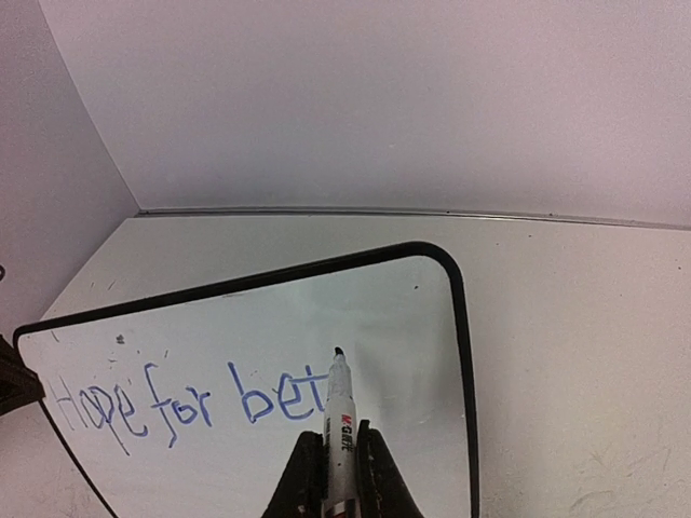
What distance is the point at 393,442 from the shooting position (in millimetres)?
174

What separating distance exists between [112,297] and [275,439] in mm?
504

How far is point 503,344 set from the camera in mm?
335

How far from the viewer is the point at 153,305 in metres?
0.17

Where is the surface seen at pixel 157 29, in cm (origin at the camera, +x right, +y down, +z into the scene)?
(-28.8, -36.9, 46.9)

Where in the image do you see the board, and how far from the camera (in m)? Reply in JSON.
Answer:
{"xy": [416, 313], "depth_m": 0.156}

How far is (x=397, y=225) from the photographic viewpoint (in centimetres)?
51.2

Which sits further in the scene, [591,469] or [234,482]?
[591,469]

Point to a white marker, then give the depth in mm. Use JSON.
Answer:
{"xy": [341, 416], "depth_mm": 96}

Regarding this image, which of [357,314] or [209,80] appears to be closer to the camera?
[357,314]

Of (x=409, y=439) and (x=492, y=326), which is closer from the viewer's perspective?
(x=409, y=439)

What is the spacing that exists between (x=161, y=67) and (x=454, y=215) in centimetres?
52.8

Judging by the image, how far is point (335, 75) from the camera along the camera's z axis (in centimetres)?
45.5

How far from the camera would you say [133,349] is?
0.17m

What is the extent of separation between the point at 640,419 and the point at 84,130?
3.335 ft

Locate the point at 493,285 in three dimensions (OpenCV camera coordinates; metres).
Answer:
(0.176, 0.028, 0.393)

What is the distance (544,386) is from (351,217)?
358mm

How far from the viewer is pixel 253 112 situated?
537 mm

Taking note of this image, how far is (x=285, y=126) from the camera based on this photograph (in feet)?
1.77
